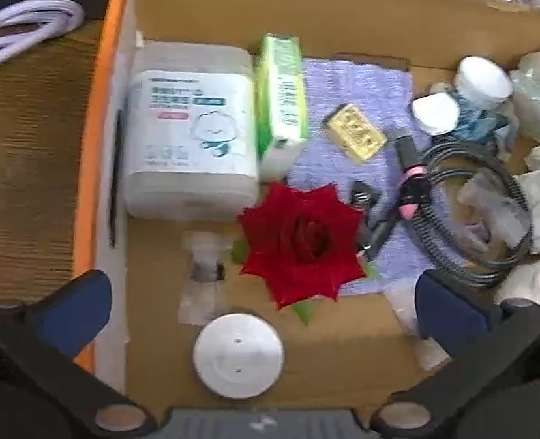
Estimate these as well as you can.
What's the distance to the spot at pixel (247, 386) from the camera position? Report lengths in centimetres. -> 21.1
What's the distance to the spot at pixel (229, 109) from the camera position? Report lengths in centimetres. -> 22.7
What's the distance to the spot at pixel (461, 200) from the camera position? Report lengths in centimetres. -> 27.7
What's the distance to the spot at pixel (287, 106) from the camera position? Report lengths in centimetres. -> 22.7
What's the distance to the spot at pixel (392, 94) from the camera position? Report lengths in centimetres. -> 28.6
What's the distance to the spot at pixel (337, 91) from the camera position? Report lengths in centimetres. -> 27.7
